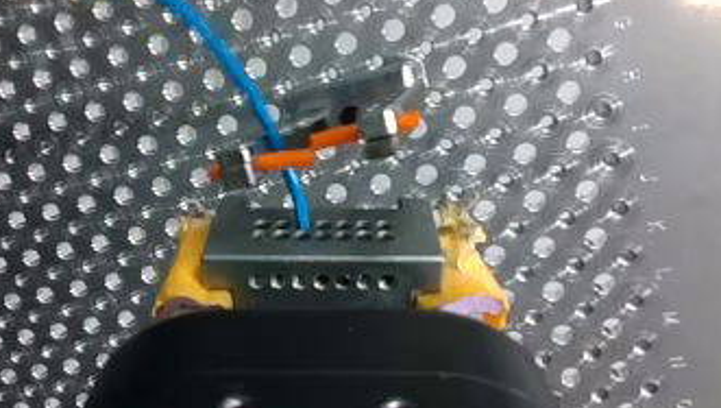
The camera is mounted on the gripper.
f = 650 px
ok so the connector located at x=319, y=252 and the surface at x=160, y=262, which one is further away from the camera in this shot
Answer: The surface at x=160, y=262, I'd say.
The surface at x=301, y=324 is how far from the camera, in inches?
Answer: It's about 3.4 in away.
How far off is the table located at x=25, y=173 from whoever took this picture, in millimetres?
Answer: 307 mm, roughly.
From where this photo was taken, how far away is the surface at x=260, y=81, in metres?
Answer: That's 0.280 m.
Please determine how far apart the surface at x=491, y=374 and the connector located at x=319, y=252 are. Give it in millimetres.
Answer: Estimated: 45 mm.
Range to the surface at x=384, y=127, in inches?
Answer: The depth is 4.3 in.
